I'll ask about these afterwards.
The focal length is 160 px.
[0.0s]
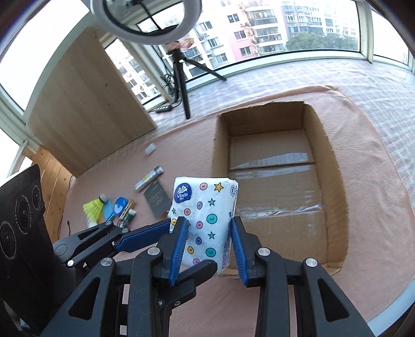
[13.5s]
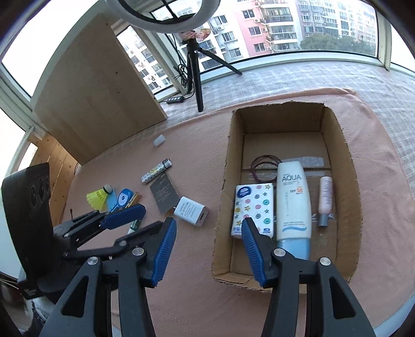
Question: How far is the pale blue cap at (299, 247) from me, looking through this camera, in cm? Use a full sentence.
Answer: The camera sees the pale blue cap at (299, 247) at a depth of 15.1 centimetres.

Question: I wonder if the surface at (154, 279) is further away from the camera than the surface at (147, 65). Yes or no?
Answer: No.

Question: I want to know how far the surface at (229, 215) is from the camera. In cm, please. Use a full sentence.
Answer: The distance from the camera to the surface at (229, 215) is 20.5 centimetres.

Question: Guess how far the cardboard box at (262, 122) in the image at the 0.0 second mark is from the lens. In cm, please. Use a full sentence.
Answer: From where the picture was taken, the cardboard box at (262, 122) in the image at the 0.0 second mark is about 26.9 centimetres away.

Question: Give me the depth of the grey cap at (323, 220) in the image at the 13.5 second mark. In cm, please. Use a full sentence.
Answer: Judging by eye, the grey cap at (323, 220) in the image at the 13.5 second mark is 16.4 centimetres from the camera.

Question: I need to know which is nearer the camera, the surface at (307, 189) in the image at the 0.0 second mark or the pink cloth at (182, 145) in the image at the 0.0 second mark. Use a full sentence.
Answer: Between the surface at (307, 189) in the image at the 0.0 second mark and the pink cloth at (182, 145) in the image at the 0.0 second mark, the one closer to the camera is the surface at (307, 189) in the image at the 0.0 second mark.

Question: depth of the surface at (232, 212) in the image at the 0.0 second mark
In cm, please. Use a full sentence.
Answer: The estimated depth of the surface at (232, 212) in the image at the 0.0 second mark from the camera is 11.7 centimetres.

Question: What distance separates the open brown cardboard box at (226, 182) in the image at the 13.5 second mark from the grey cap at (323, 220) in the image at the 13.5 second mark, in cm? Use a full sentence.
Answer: As the crow flies, the open brown cardboard box at (226, 182) in the image at the 13.5 second mark to the grey cap at (323, 220) in the image at the 13.5 second mark is 14.0 centimetres.

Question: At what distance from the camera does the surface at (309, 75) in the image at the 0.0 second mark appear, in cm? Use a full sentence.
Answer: Seen from the camera, the surface at (309, 75) in the image at the 0.0 second mark lies at a depth of 32.6 centimetres.

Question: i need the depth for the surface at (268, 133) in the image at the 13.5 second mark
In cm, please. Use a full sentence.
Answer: From the lens, the surface at (268, 133) in the image at the 13.5 second mark is about 27.3 centimetres away.

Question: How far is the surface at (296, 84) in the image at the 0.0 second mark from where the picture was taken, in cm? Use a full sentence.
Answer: The range from the camera to the surface at (296, 84) in the image at the 0.0 second mark is 32.6 centimetres.

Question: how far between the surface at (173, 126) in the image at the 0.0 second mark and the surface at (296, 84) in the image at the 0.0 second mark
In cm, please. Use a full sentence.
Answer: Taking depth into account, the surface at (173, 126) in the image at the 0.0 second mark and the surface at (296, 84) in the image at the 0.0 second mark are 35.8 centimetres apart.

